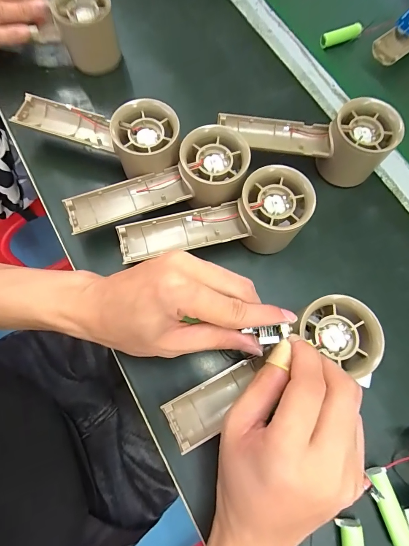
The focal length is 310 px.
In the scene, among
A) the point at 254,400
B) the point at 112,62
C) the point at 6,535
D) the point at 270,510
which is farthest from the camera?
the point at 112,62

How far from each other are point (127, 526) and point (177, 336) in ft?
0.992

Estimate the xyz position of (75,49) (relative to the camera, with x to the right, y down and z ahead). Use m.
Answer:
(-0.137, -0.238, 0.329)

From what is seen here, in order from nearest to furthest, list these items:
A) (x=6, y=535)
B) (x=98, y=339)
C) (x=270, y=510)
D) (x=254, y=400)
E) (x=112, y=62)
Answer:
(x=270, y=510), (x=254, y=400), (x=98, y=339), (x=6, y=535), (x=112, y=62)

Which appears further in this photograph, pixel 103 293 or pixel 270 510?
pixel 103 293

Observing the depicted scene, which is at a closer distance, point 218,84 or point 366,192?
point 366,192

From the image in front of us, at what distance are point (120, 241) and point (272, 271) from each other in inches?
5.39

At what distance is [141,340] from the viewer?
19.2 cm

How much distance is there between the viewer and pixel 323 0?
65.9 centimetres

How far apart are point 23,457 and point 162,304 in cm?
23.8

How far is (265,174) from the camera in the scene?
9.76 inches

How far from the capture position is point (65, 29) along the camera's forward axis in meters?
0.303

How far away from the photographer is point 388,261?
0.944ft

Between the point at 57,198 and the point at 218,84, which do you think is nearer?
the point at 57,198

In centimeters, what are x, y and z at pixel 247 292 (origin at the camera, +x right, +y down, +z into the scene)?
(2.7, 1.2, 19.4)

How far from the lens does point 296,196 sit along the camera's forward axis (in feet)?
0.813

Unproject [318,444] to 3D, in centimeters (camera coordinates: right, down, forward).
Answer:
(5.6, 8.4, 15.3)

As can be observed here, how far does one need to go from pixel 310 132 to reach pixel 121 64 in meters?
0.227

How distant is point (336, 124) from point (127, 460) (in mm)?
421

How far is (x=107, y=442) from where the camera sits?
361mm

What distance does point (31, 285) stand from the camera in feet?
0.731

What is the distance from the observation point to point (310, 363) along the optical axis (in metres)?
0.169

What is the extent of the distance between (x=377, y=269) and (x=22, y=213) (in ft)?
2.390
